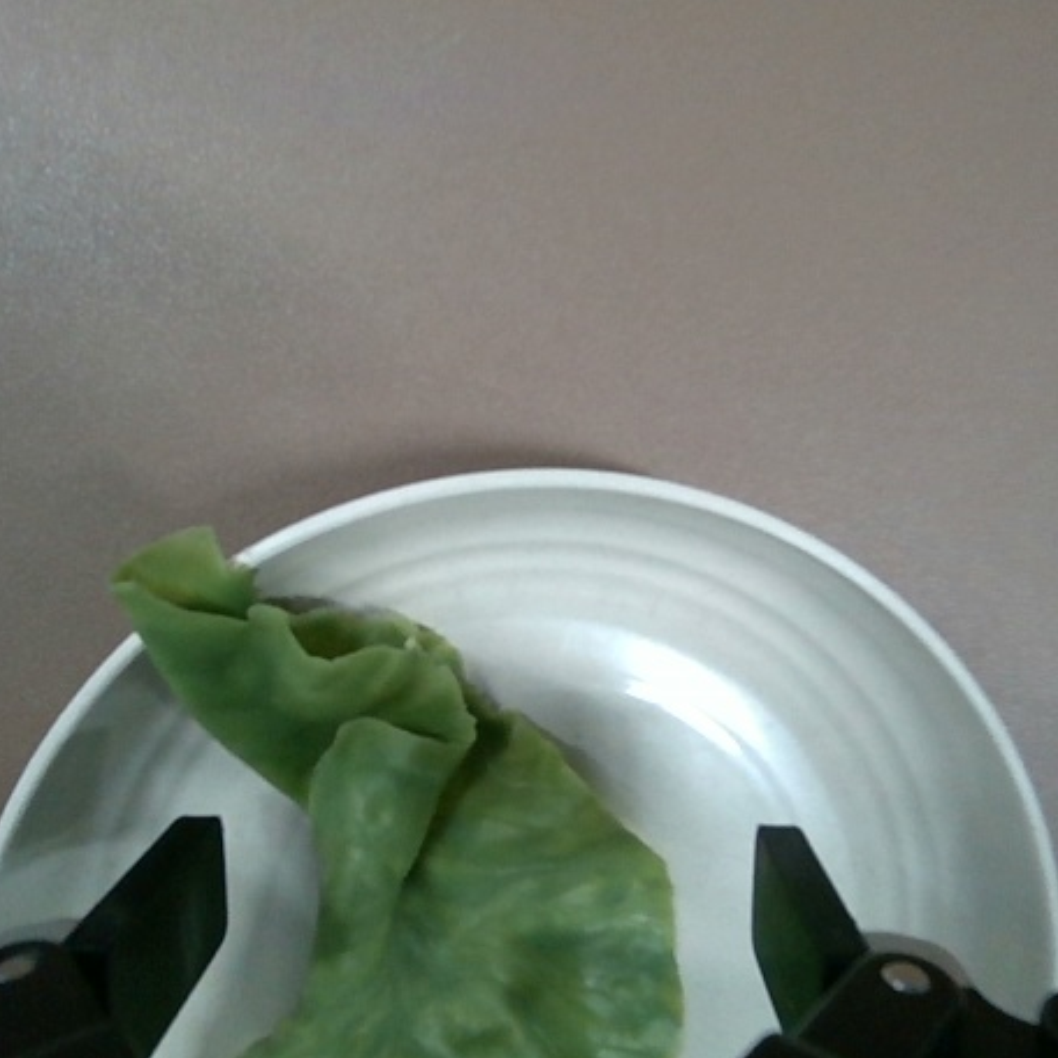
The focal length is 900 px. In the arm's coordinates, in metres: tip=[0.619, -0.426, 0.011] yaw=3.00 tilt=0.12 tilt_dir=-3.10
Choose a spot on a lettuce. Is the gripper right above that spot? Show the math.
Lettuce: at (497, 922)
Spot straight below the gripper: (491, 867)
Offset right in the picture ≈ 0.001 m
Offset up in the picture ≈ -0.012 m
Picture right, in the arm's axes = (cos(yaw), sin(yaw)) = (cos(3.00), sin(3.00)) = (-0.990, 0.141)
Picture up, in the arm's axes = (-sin(yaw), cos(yaw)) = (-0.141, -0.990)
Move = offset right × picture right + offset up × picture up = 0.001 × (-0.990, 0.141) + (-0.012) × (-0.141, -0.990) = (0.001, 0.012) m
New position = tip + move = (0.619, -0.426) + (0.001, 0.012) = (0.620, -0.414) m
Length of the move = √(0.001² + 0.012²) = 0.012 m
Lined up (within 0.02 m)? 0.012 < 0.02, so yes
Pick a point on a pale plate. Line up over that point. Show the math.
Pale plate: at (729, 678)
Spot straight below the gripper: (491, 867)
Offset right in the picture ≈ 0.047 m
Offset up in the picture ≈ 0.032 m
Picture right, in the arm's axes = (cos(yaw), sin(yaw)) = (cos(3.00), sin(3.00)) = (-0.990, 0.141)
Picture up, in the arm's axes = (-sin(yaw), cos(yaw)) = (-0.141, -0.990)
Move = offset right × picture right + offset up × picture up = 0.047 × (-0.990, 0.141) + 0.032 × (-0.141, -0.990) = (-0.051, -0.025) m
New position = tip + move = (0.619, -0.426) + (-0.051, -0.025) = (0.568, -0.451) m
Length of the move = √((-0.051)² + (-0.025)²) = 0.057 m
Lined up already (within 0.02 m)? 0.057 ≥ 0.02, so no
